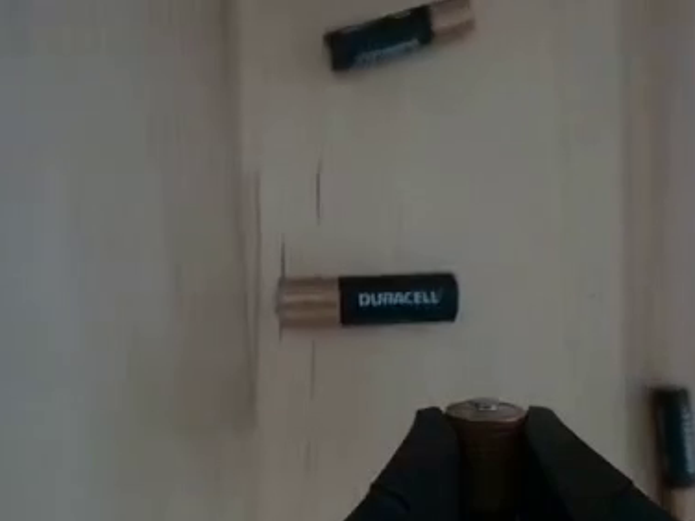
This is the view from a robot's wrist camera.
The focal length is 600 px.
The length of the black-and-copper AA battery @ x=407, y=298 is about 5 centimetres.
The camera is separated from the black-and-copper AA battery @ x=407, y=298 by 16 centimetres.
